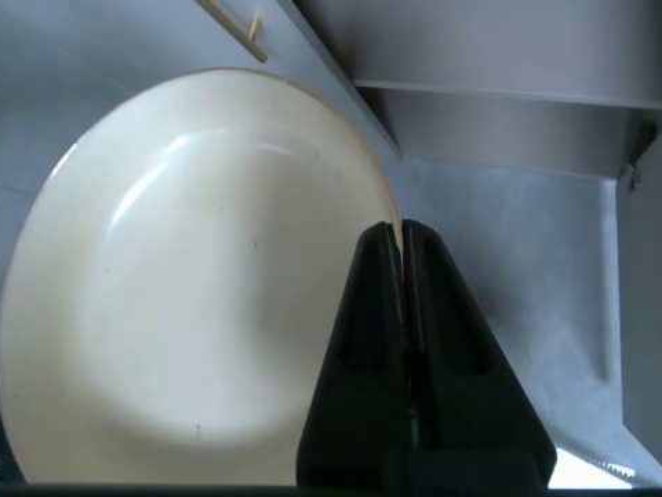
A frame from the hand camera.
Operator: closer one? point (x=119, y=401) / point (x=595, y=35)
Robot: Point (x=119, y=401)
Operator: Which one is more in the foreground, point (x=608, y=209) or point (x=51, y=403)?
Robot: Point (x=51, y=403)
Operator: From this vantage point, how far off is point (x=181, y=211)?
Robot: About 187mm
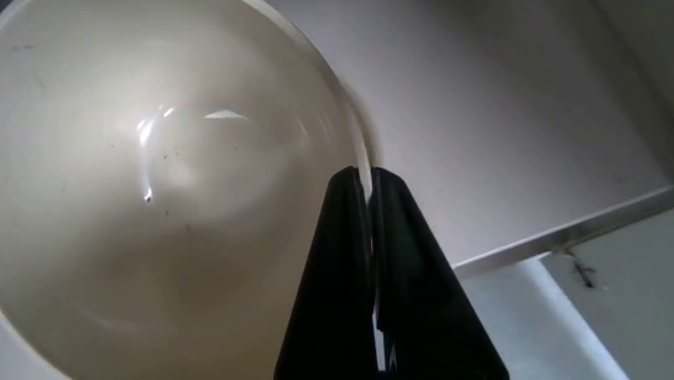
Operator: closer one? point (x=36, y=113) / point (x=522, y=352)
Robot: Point (x=36, y=113)
Operator: Which one is more in the foreground, point (x=417, y=161) or point (x=257, y=123)?
Robot: Point (x=257, y=123)
Operator: From this vantage point, how far off is point (x=657, y=315)?
Robot: About 256mm
